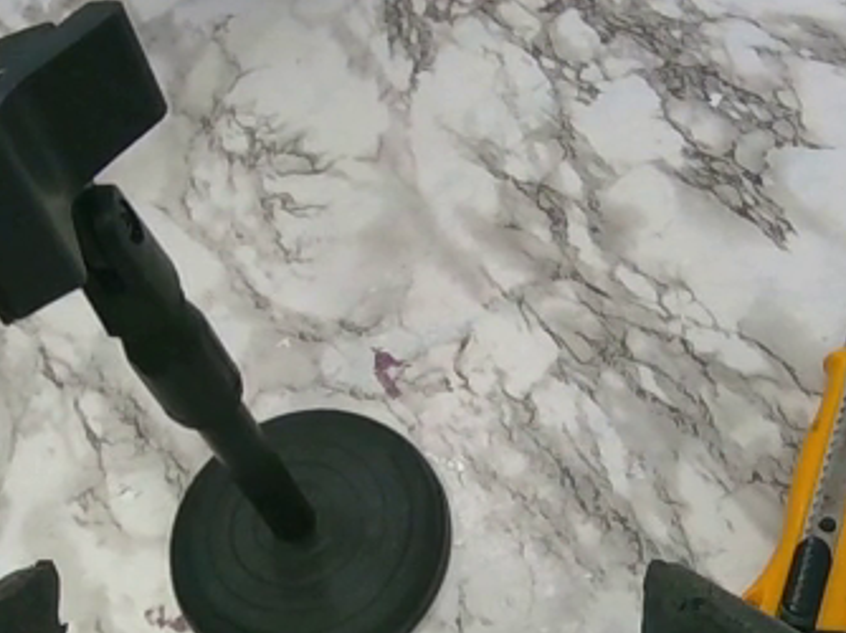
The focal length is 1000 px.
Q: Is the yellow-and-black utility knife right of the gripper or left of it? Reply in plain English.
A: Right, I think.
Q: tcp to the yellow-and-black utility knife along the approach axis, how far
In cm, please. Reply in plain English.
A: Roughly 13.1 cm ahead of the tips.
